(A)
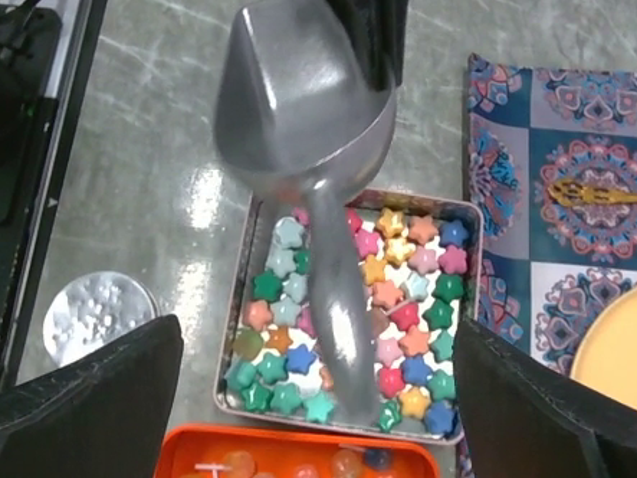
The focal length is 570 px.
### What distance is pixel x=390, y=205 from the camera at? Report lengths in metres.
About 0.440m.

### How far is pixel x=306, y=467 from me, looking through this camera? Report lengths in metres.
It's 0.401m away.

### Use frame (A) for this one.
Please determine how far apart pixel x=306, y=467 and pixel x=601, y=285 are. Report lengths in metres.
roughly 0.269m

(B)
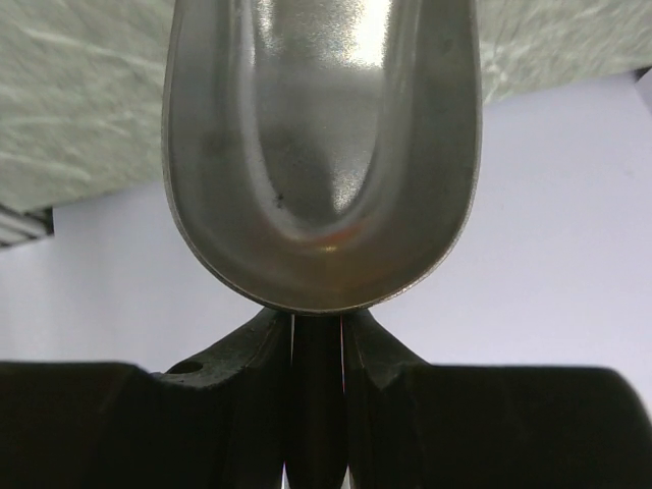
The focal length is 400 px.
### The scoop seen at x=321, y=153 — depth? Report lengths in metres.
Estimated at 0.130m.

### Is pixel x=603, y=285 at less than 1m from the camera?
Yes

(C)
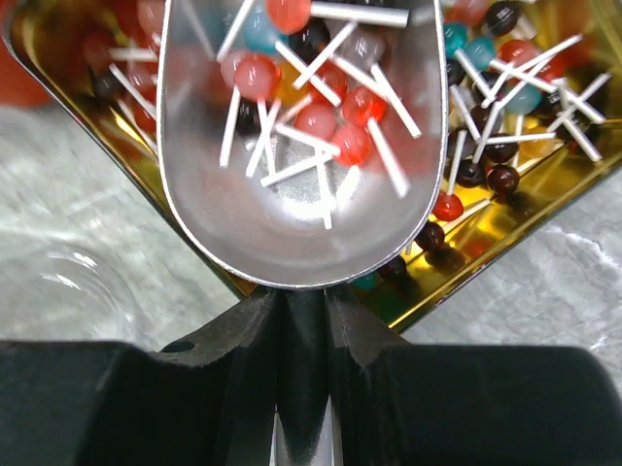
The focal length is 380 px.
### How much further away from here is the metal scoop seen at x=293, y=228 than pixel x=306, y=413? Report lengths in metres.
Around 0.027m deeper.

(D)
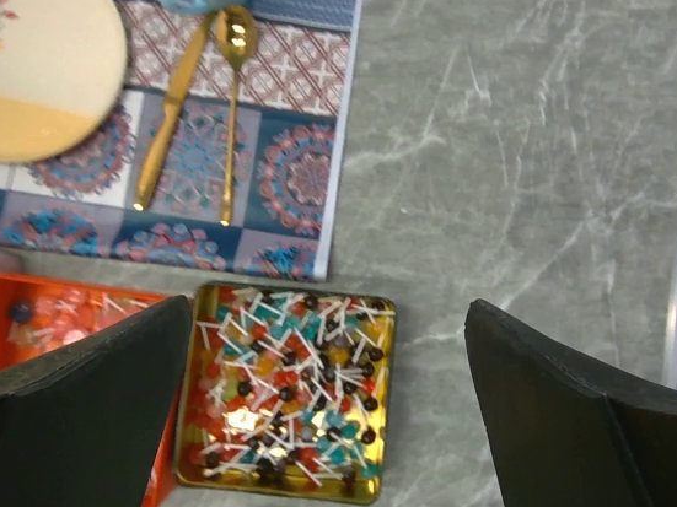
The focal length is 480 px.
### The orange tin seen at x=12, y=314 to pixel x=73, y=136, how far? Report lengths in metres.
Approximately 0.176m.

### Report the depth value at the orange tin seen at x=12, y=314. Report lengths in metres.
Approximately 0.446m.

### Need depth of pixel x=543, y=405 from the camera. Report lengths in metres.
Around 0.091m.

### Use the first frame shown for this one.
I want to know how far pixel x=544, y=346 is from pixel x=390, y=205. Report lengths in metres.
They're about 0.161m apart.

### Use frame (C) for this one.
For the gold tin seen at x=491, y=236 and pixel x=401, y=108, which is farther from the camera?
It would be the gold tin seen at x=491, y=236.

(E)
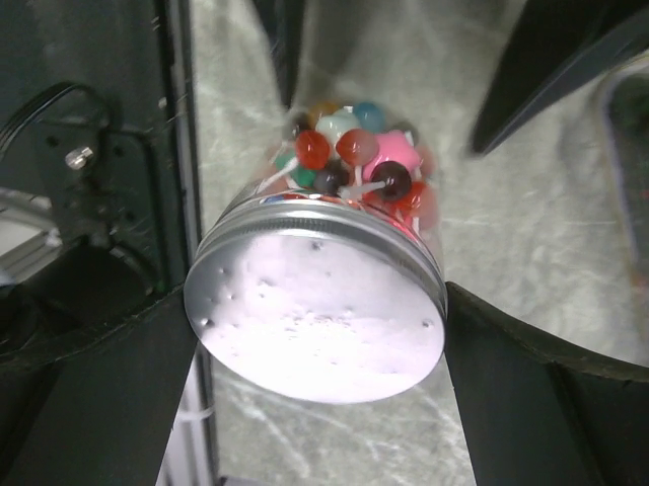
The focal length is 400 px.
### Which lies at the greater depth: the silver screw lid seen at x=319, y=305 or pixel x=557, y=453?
The silver screw lid seen at x=319, y=305 is the farther one.

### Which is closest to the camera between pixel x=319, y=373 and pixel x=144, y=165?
Pretty sure it's pixel x=319, y=373.

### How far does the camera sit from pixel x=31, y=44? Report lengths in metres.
I'd estimate 0.202m.

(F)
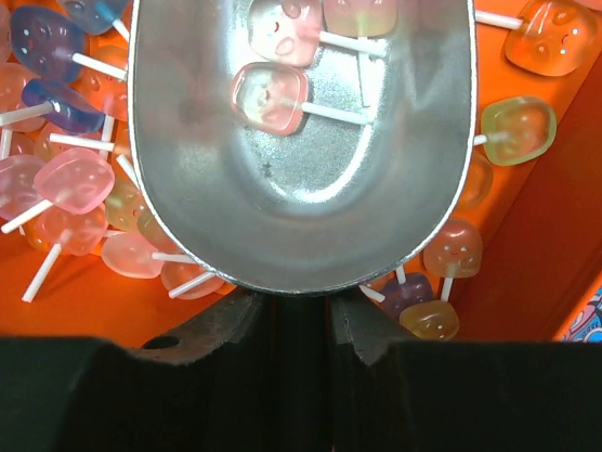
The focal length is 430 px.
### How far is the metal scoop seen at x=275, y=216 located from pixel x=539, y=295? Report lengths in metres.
I'd say 0.077m.

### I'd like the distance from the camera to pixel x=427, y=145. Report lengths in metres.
I'd estimate 0.112m.

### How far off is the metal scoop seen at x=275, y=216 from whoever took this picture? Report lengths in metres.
0.124m, roughly.

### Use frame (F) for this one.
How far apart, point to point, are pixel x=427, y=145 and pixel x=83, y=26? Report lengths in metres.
roughly 0.102m

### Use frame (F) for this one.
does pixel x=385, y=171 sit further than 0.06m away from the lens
Yes

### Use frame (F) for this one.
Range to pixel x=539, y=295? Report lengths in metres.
Estimated at 0.115m.

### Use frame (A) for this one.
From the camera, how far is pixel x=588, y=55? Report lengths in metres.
0.501m.

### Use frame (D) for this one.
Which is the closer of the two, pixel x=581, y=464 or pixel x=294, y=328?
Pixel x=581, y=464, I think.

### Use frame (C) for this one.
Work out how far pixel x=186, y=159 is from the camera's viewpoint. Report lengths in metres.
Maybe 0.111m.

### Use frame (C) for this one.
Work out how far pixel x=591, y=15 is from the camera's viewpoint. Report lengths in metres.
Around 0.140m.

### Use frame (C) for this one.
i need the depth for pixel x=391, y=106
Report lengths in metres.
0.118m or so.

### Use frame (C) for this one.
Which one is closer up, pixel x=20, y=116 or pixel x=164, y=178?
Looks like pixel x=164, y=178.

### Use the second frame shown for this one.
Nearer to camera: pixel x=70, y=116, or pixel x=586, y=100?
Pixel x=70, y=116 is closer.

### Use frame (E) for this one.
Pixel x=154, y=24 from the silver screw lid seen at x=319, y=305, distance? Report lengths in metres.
They're about 0.165m apart.

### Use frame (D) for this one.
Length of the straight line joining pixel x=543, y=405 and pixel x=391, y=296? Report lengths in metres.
0.365m

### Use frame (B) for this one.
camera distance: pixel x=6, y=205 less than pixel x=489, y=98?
Yes

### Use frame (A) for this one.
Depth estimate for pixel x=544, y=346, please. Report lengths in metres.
Approximately 0.427m.

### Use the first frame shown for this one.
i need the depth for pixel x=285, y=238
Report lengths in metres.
Estimated at 0.438m.

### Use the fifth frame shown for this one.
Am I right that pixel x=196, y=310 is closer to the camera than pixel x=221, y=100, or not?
Yes

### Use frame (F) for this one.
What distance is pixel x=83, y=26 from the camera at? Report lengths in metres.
Close to 0.121m.

